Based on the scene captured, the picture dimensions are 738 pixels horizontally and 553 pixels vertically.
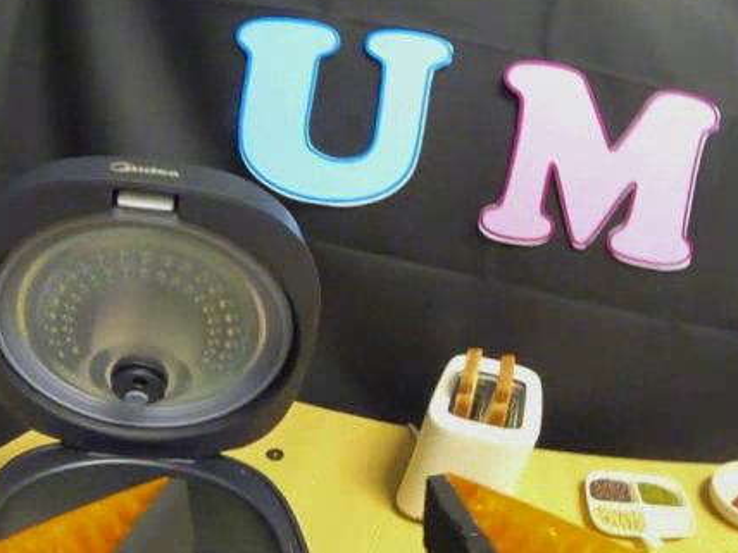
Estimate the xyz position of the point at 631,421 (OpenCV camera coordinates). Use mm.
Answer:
(451, 285, 837)

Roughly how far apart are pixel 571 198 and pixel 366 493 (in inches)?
21.48

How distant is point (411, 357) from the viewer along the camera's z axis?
0.845m

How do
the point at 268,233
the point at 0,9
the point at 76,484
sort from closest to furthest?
the point at 268,233
the point at 76,484
the point at 0,9

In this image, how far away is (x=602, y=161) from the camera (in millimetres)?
762

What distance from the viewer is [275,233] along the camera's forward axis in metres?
0.304

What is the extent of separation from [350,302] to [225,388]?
0.459 metres

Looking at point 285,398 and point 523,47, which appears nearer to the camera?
point 285,398

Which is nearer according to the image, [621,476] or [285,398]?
[285,398]

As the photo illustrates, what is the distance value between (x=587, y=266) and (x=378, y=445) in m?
0.428

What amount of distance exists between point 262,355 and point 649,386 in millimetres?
722

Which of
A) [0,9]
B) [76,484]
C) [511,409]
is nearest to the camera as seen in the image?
[76,484]

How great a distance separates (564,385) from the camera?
83.4 centimetres

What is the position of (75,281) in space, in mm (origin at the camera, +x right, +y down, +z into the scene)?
(-180, 6, 306)

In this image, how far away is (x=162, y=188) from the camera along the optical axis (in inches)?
10.60

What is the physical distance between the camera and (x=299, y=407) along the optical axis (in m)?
0.805

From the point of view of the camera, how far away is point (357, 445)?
2.414 feet

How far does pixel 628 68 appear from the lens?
0.724 metres

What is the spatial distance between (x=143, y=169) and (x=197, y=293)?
0.100m

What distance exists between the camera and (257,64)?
0.770 metres

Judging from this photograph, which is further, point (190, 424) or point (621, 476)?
point (621, 476)

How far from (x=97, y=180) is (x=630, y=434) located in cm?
91.3

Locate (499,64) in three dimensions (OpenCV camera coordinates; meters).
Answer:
(0.200, -0.350, 0.745)
